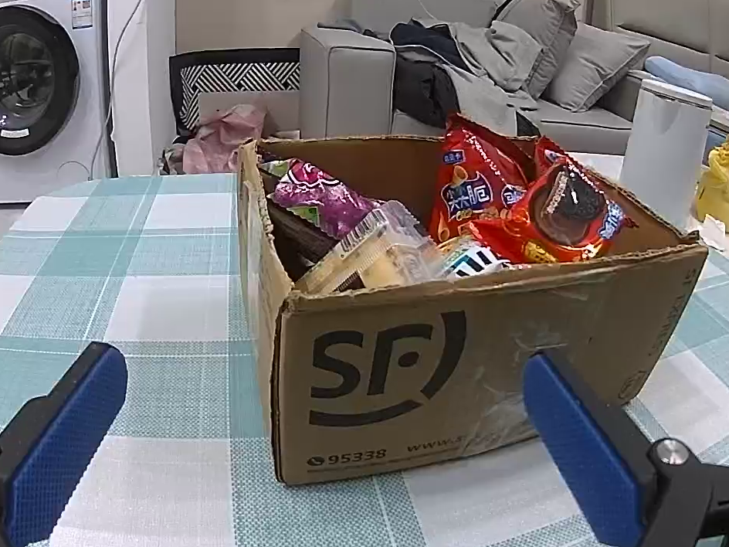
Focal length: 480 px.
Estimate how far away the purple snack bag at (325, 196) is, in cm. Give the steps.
Physical span ≈ 2.5 cm
Opposite edges: (311, 221), (336, 179)
Span in pixels = √((336 - 311)² + (221 - 179)²) = 49 px
Depth = focal length × physical span / span in pixels = 480 × 2.5 / 49 = 24.5 cm
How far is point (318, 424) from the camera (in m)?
0.157
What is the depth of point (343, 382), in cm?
14.8
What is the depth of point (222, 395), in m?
0.228
